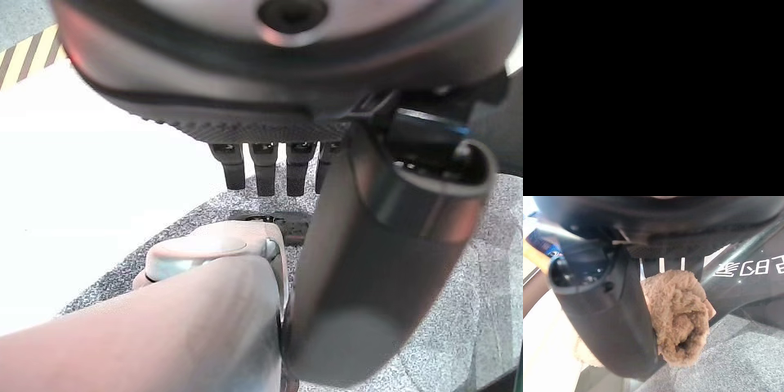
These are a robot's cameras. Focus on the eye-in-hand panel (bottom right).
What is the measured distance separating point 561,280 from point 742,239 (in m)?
0.07

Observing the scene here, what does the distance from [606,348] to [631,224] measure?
5.5 centimetres

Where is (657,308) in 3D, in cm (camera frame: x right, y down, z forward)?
(0.2, 0.8, 7.5)

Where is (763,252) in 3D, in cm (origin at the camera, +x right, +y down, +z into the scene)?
(12.1, -4.6, 14.7)

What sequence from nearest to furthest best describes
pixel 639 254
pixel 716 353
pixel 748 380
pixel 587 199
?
pixel 587 199 < pixel 639 254 < pixel 748 380 < pixel 716 353

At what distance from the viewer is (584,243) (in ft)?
0.17

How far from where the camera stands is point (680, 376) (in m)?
0.46

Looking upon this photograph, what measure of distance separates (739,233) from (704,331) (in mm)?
54

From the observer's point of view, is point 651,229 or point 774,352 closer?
point 651,229

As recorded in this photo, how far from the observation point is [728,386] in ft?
1.18

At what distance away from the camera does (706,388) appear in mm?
392

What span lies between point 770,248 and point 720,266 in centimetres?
5.2

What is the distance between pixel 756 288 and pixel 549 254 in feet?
1.54

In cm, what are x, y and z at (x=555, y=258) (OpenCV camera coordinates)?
(-3.8, -1.4, 5.5)

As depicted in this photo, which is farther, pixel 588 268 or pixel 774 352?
pixel 774 352

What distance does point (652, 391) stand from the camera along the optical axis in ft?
1.62

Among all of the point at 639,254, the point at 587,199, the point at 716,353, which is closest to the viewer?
the point at 587,199

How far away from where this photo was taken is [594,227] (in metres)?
0.05

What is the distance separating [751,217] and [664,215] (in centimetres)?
3.0

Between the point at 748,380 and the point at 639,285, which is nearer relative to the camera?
the point at 639,285

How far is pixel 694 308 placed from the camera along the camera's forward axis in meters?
0.08

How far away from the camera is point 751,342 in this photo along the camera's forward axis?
396 mm

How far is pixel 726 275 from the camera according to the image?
15.6 centimetres
